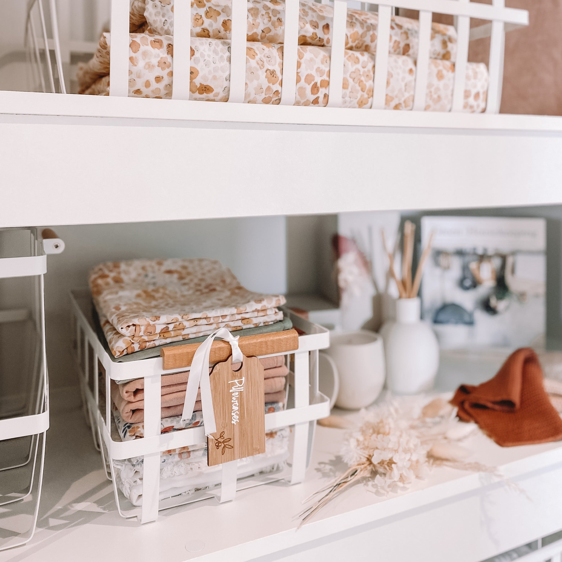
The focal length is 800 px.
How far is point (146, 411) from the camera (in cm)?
74.2
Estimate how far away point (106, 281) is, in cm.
93.2
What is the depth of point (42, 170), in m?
0.66
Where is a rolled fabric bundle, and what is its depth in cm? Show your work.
Location: (269, 75)
Opposite edges: (84, 69), (486, 86)
Apparent span = sqrt((486 - 84)^2 + (86 - 69)^2) = 402 px
Actual span: about 37.8 cm
Distance from the camera = focal length * actual span / apparent span = 800 * 37.8 / 402 = 75.2 cm
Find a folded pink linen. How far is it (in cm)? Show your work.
Location: (178, 386)
Opposite edges: (113, 401), (285, 377)
Apparent span = sqrt((285 - 113)^2 + (401 - 377)^2) = 174 px
Actual span: about 16.8 cm
Distance from the camera = focal length * actual span / apparent span = 800 * 16.8 / 174 = 77.2 cm
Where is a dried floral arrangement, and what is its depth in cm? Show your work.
Location: (398, 448)
Opposite edges: (297, 516), (474, 425)
Apparent span = sqrt((474 - 297)^2 + (516 - 425)^2) = 199 px
Actual span: about 21.2 cm
Distance from the camera = focal length * actual span / apparent span = 800 * 21.2 / 199 = 85.2 cm
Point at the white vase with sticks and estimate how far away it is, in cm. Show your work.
Location: (409, 327)
Opposite edges: (407, 221), (411, 393)
Apparent span = sqrt((411 - 407)^2 + (393 - 221)^2) = 172 px
Actual span: about 23.7 cm
Distance from the camera = focal length * actual span / apparent span = 800 * 23.7 / 172 = 110.2 cm
